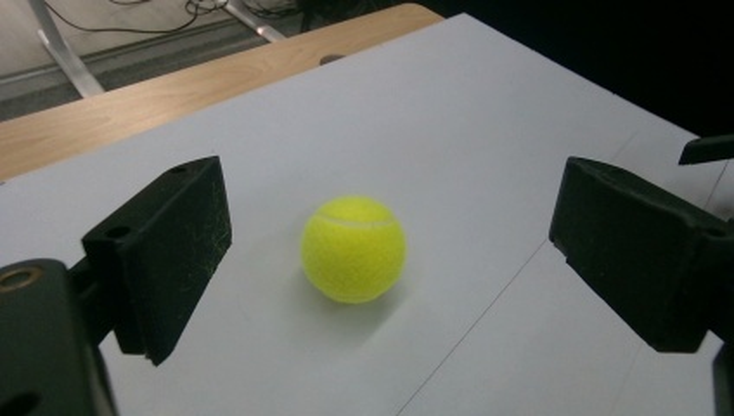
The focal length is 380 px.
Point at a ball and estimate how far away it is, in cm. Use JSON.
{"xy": [352, 250], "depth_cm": 20.8}
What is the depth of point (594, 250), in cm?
8.2
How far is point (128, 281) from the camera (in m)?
0.062
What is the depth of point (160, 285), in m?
0.068
